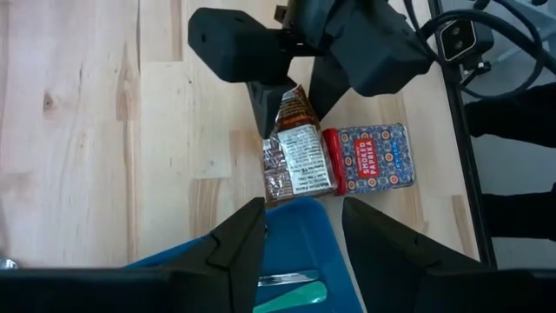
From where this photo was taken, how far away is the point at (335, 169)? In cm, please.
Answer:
26.3
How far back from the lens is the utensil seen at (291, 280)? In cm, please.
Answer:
27.3
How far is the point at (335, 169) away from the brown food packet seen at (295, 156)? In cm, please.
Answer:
3.9
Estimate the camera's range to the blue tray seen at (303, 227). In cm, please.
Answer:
28.5
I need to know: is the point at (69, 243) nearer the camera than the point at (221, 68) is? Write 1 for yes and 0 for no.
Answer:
0
